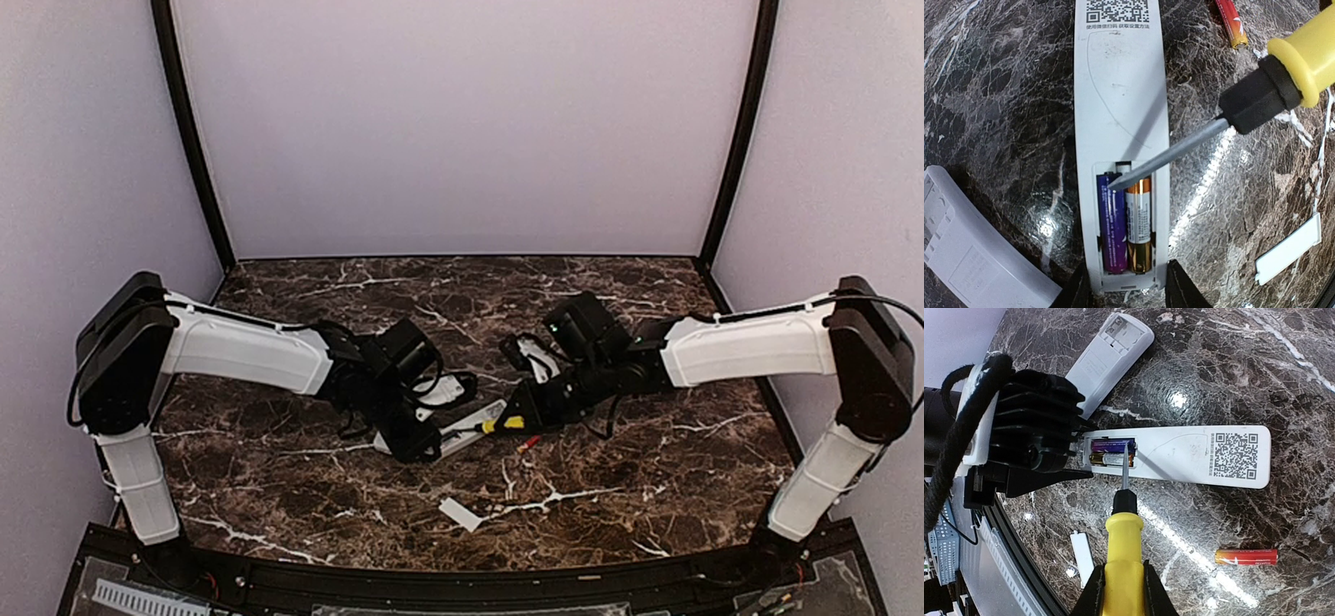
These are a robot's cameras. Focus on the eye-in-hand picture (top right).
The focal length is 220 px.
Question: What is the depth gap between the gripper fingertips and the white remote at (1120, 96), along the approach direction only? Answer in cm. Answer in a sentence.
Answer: Only counting the approach direction, the white remote at (1120, 96) is forward of the fingertip plane by 1.8 centimetres.

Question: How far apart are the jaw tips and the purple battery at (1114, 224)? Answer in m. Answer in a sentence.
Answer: Measured at the fingertips, my distance to the purple battery at (1114, 224) is 0.028 metres.

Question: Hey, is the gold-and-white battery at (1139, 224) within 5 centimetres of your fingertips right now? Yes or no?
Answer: yes

